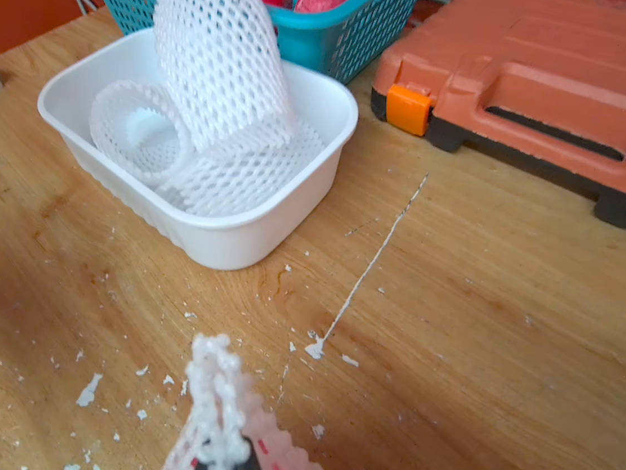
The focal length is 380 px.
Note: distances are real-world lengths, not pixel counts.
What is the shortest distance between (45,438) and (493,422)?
24.6cm

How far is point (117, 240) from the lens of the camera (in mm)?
271

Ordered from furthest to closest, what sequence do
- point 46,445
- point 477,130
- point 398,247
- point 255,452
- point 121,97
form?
point 477,130
point 398,247
point 121,97
point 46,445
point 255,452

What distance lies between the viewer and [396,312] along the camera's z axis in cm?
25.7

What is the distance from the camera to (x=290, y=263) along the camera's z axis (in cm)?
27.3

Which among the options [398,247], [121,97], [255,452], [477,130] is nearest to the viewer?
[255,452]

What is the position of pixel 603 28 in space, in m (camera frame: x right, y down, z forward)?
(0.224, -0.153, 0.367)

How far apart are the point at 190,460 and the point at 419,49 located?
344 mm

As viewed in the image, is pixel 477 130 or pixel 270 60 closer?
pixel 270 60

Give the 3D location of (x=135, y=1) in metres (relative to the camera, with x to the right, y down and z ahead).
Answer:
(-0.189, -0.231, 0.371)

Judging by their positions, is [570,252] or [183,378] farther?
[570,252]

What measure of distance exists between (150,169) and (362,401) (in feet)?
0.627

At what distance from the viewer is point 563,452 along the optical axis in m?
0.218

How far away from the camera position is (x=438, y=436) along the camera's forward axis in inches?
8.45

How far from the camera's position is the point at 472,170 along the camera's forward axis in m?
0.344

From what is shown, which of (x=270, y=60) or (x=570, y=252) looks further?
(x=570, y=252)

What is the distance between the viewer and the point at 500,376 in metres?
0.239

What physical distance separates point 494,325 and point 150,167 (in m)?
0.239

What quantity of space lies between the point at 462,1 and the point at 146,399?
0.425 metres

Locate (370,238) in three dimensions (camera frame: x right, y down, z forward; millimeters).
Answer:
(38, 3, 292)

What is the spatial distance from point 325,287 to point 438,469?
0.363ft

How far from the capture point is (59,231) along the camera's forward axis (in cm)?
27.1

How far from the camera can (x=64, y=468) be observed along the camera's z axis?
0.176 metres
